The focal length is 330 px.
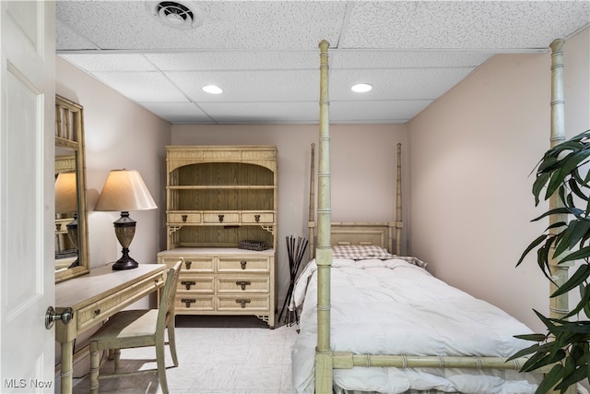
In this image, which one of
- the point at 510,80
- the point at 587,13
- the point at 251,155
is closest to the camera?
the point at 587,13

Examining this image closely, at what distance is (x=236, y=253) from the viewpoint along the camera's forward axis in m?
3.46

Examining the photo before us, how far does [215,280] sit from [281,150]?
170 cm

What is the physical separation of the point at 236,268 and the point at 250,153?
1.25 meters

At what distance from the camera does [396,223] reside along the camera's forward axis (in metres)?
3.81

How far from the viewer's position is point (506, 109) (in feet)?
6.93

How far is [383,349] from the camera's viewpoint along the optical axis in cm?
161

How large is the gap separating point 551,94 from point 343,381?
5.66 feet

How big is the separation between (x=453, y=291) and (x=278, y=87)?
2.09 metres

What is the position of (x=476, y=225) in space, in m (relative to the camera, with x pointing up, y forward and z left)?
(-0.22, 2.46, -1.36)

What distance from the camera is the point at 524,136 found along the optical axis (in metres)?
1.96

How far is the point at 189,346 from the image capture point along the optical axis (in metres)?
2.96

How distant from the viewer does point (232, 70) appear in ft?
7.96

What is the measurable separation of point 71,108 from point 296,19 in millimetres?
1718

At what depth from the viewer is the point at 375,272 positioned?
2936mm

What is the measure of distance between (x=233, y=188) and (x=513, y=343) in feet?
9.64

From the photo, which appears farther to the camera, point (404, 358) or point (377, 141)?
point (377, 141)

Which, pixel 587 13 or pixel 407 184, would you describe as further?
pixel 407 184

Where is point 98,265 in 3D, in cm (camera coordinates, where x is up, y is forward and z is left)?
(-54, 256, 154)

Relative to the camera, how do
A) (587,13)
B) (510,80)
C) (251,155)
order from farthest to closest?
1. (251,155)
2. (510,80)
3. (587,13)

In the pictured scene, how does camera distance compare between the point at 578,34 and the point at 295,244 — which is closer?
the point at 578,34

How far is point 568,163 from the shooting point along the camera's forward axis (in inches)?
39.7

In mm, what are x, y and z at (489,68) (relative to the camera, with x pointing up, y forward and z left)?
(897, 2283, -1366)
